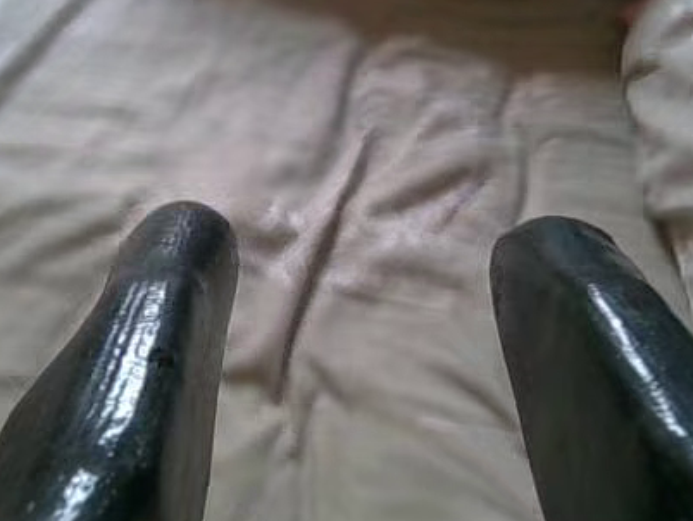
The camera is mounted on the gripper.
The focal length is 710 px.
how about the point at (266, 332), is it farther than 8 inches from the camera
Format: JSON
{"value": true}
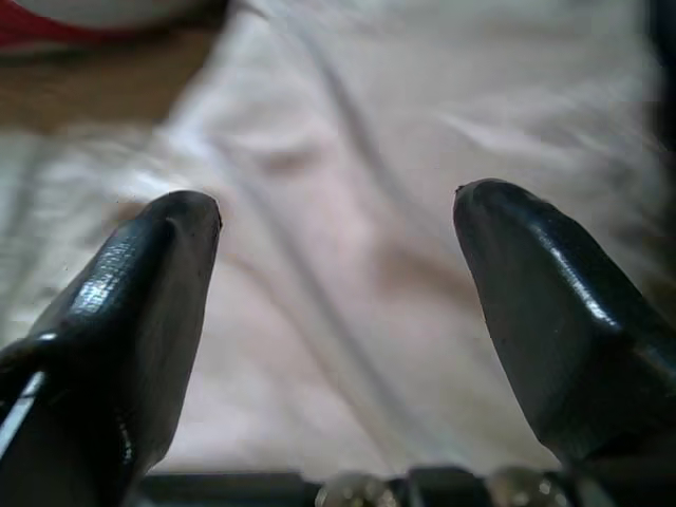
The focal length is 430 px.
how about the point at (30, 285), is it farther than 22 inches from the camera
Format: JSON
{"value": false}
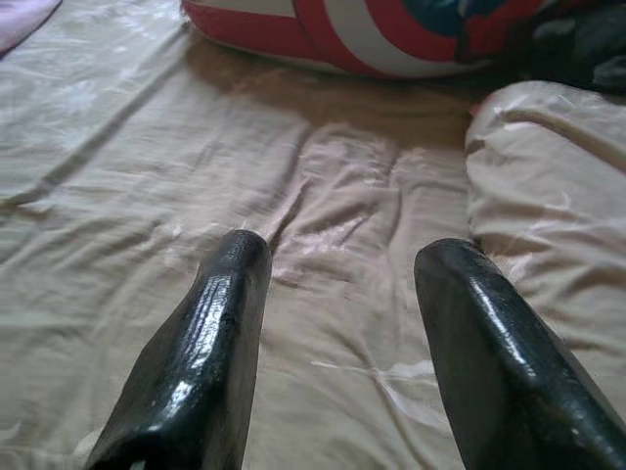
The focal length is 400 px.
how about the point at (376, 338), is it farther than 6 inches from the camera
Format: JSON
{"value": true}
